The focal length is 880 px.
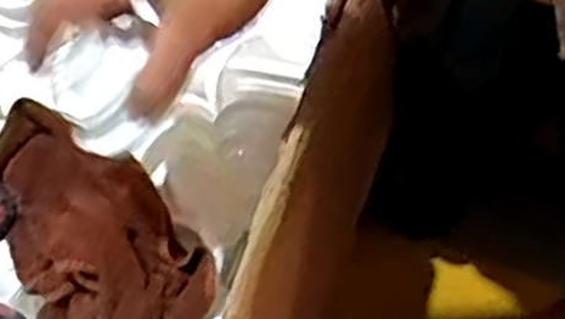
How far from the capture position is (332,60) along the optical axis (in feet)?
1.510

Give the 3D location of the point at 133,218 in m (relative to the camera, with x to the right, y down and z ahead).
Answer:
(-0.085, 0.034, 0.500)

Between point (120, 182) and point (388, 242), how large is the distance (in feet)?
1.296

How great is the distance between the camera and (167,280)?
49.3cm

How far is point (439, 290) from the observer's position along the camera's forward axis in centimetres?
84.4

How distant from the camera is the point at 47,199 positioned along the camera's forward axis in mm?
508

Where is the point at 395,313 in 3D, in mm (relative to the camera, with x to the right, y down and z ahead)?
(103, 140, 815)

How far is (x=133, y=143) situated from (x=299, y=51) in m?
0.172

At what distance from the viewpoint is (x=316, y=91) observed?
46.0 centimetres

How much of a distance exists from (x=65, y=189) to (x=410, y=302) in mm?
418

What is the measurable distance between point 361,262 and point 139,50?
459mm

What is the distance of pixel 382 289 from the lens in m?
0.817

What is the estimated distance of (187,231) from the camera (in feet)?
1.731

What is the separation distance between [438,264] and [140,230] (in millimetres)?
414

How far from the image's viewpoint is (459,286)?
84.2 cm

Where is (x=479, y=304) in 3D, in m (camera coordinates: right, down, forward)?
(0.184, 0.136, 0.841)

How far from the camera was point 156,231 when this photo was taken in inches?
19.91
